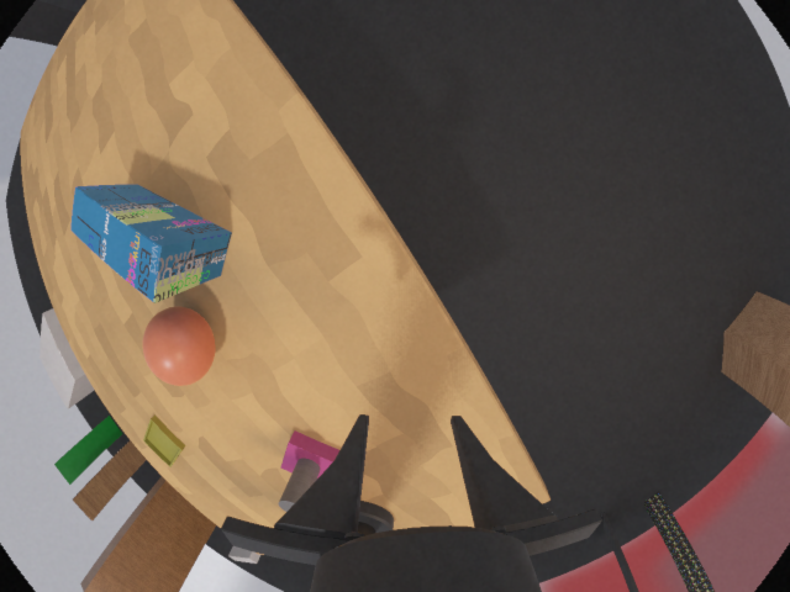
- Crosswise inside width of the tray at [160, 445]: 5.8 cm
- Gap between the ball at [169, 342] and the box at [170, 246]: 3.1 cm
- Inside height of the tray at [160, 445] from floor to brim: 0.8 cm
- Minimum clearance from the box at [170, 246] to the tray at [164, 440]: 26.3 cm
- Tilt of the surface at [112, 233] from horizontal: 0 degrees
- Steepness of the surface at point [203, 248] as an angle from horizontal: 90 degrees
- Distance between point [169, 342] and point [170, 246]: 8.2 cm
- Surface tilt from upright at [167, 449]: 90 degrees
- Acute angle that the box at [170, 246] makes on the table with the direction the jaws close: 24 degrees
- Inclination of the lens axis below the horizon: 73 degrees
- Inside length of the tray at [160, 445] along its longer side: 9.0 cm
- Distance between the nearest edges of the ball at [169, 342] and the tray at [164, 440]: 17.9 cm
